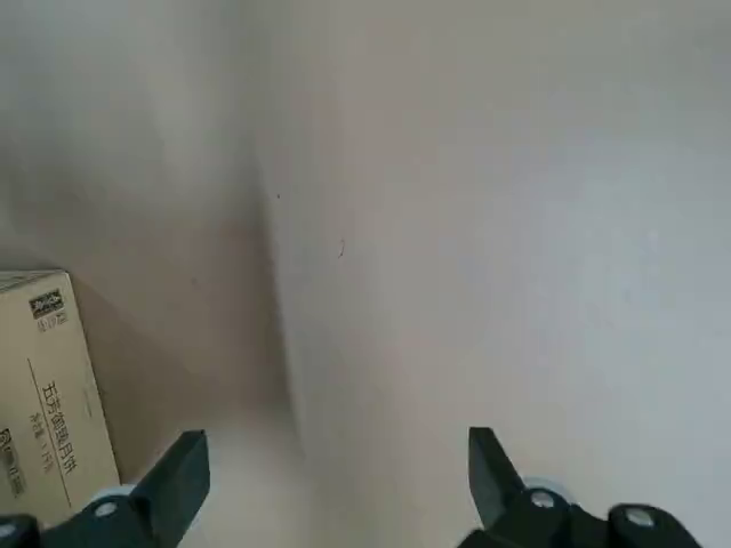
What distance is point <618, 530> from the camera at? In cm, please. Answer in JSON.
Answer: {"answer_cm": 9.1}
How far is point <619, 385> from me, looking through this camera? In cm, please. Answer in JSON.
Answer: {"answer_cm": 57.4}
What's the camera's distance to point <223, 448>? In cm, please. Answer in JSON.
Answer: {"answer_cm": 62.3}
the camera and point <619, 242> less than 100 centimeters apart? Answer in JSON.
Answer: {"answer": true}
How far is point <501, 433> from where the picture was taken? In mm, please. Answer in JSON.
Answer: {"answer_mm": 600}
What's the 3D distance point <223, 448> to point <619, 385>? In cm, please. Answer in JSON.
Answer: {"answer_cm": 54.5}
